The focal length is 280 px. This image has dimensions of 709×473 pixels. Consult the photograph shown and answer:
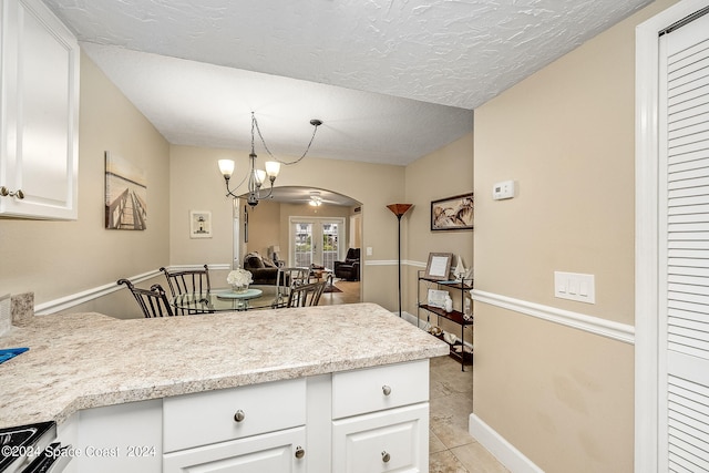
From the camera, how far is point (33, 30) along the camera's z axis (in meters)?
1.01

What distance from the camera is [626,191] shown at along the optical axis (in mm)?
1190

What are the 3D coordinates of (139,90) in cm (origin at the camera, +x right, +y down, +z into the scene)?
(-176, -119, 230)

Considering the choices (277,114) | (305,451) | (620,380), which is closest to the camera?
(305,451)

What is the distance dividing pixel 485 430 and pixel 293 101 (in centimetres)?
292

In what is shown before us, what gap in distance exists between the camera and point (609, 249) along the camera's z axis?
1246 mm

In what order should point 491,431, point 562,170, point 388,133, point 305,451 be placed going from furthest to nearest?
point 388,133
point 491,431
point 562,170
point 305,451

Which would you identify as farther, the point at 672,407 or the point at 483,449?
the point at 483,449

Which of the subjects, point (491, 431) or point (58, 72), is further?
point (491, 431)

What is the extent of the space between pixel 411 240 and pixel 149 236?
3.42 m

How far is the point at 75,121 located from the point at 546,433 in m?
2.70

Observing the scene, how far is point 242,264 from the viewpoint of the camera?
5.60m

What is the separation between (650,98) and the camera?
110cm

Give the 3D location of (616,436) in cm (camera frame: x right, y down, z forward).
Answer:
(112, 86, 121)

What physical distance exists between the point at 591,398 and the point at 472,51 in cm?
173

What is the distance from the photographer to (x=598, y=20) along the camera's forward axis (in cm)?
121

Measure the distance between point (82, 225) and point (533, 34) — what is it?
8.90ft

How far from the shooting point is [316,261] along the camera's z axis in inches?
385

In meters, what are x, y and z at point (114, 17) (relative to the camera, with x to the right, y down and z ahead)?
(-1.01, -0.92, 1.19)

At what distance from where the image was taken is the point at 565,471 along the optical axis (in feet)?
4.57

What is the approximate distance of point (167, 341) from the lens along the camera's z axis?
1.08 metres

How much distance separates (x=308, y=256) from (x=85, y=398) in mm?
9055
